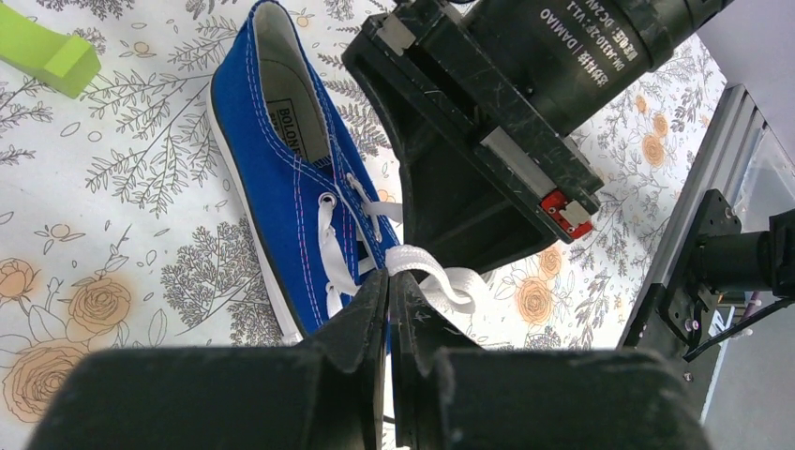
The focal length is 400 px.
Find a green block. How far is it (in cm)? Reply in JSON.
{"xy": [51, 55], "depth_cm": 20.6}
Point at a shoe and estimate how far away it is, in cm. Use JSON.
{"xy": [322, 229], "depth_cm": 21.0}
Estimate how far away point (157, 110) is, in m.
0.241
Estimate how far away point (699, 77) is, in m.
0.540
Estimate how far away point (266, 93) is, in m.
0.252
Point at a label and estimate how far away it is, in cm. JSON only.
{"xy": [586, 33], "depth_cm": 11.4}
